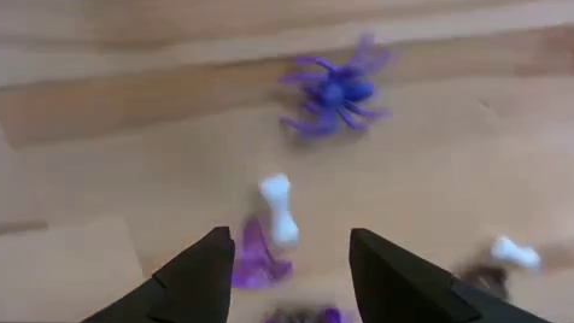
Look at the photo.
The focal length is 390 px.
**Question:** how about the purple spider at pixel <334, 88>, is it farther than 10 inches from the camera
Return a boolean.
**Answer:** False

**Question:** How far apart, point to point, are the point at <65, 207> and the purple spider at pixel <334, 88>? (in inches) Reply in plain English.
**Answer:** Between the point at <65, 207> and the purple spider at pixel <334, 88>, the distance is 3.3 inches.

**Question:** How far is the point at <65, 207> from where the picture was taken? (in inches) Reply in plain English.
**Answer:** Along the camera's viewing axis, the point at <65, 207> is 4.2 inches out.

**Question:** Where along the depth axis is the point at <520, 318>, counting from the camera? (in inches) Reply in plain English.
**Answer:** The point at <520, 318> is at a depth of 2.4 inches.

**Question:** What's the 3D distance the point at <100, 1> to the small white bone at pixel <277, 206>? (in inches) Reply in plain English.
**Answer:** The straight-line distance between the point at <100, 1> and the small white bone at pixel <277, 206> is 2.9 inches.

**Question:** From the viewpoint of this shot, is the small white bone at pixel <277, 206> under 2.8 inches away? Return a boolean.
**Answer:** False

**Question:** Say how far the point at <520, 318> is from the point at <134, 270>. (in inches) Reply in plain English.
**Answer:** Straight-line distance, the point at <520, 318> to the point at <134, 270>: 4.3 inches.

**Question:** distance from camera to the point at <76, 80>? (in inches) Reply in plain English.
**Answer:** The z-distance from the camera to the point at <76, 80> is 3.6 inches.

